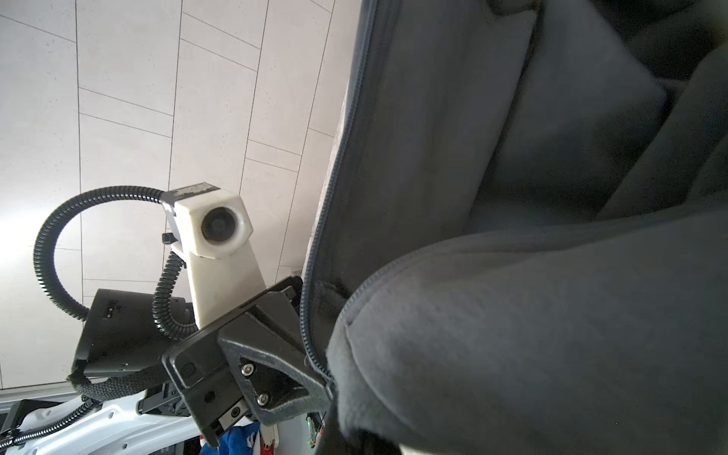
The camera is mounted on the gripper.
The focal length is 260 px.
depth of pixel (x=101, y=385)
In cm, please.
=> 20
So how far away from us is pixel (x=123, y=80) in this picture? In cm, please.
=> 47
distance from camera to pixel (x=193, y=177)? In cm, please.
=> 58
